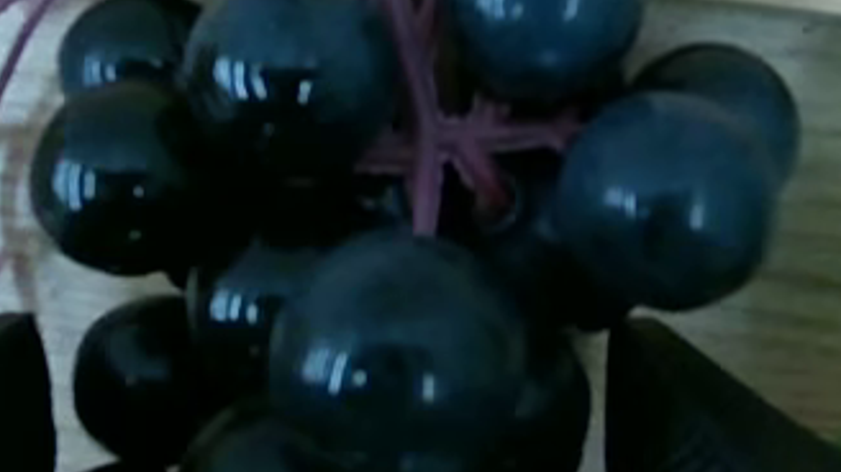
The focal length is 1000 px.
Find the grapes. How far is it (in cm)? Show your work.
Pixel: (385, 239)
Opposite edges: (305, 274), (500, 441)
Apparent size = √((500 − 305)² + (441 − 274)²) = 257 px
Real size ≈ 2.1 cm
Distance from the camera = focal length × real size / apparent size = 1000 × 2.1 / 257 = 8.2 cm
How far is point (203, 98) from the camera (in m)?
0.10
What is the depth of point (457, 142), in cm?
10.1
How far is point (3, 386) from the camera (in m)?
0.10
